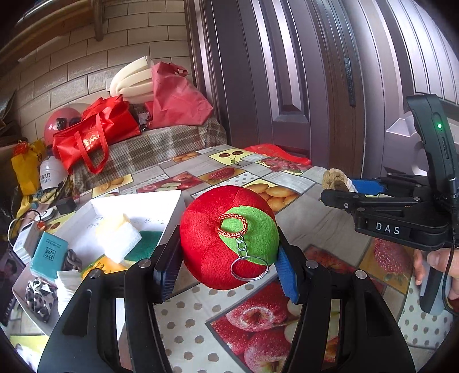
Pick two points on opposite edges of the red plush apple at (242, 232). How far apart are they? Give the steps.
Physical span ≈ 5.3 cm
Endpoints: (182, 250), (276, 223)
Span in the image = √((276 - 182)² + (250 - 223)²) = 98 px
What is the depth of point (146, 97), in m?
0.711
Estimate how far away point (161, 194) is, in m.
0.308
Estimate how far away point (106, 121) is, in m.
0.545
